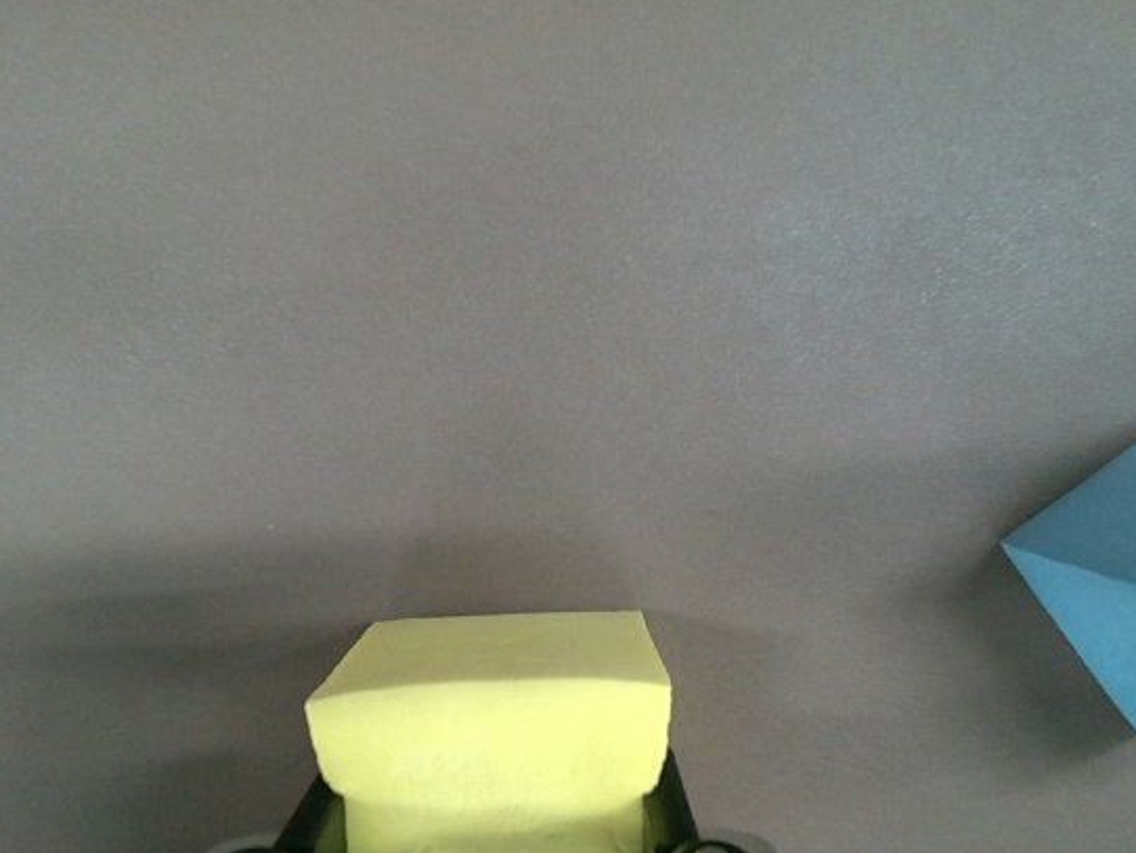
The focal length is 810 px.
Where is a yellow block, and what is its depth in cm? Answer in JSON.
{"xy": [491, 749], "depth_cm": 13.1}
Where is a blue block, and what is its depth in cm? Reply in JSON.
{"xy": [1120, 560], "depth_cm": 15.2}
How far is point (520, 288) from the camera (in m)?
0.19
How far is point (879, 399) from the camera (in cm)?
18.8
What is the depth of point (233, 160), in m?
0.19
